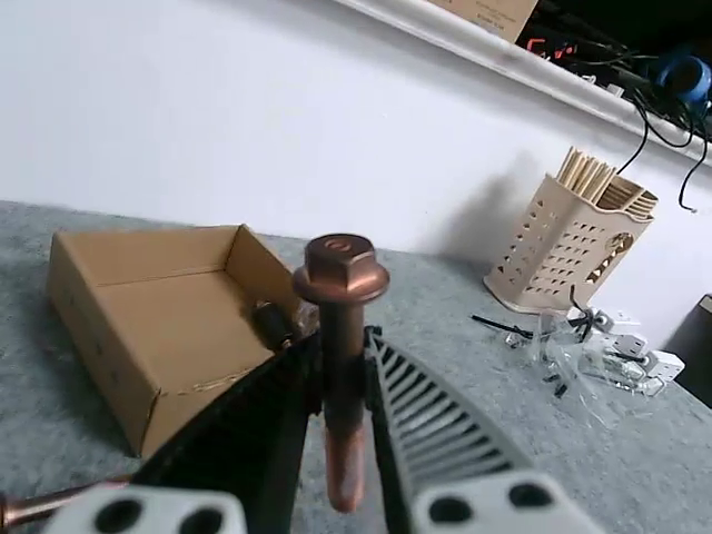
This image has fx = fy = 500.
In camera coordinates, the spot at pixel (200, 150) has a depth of 45.8 cm.
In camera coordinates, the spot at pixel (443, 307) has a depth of 56.5 cm.
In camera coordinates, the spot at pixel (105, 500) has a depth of 7.2 cm.
